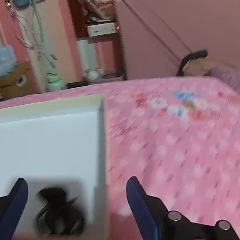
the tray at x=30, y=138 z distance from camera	280 mm
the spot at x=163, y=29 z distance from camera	839 mm
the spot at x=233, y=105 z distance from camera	322 mm
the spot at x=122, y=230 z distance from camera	158 mm
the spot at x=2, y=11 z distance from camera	739 mm
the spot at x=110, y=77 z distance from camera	996 mm
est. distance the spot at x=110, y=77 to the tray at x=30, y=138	768 mm
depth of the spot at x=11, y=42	856 mm
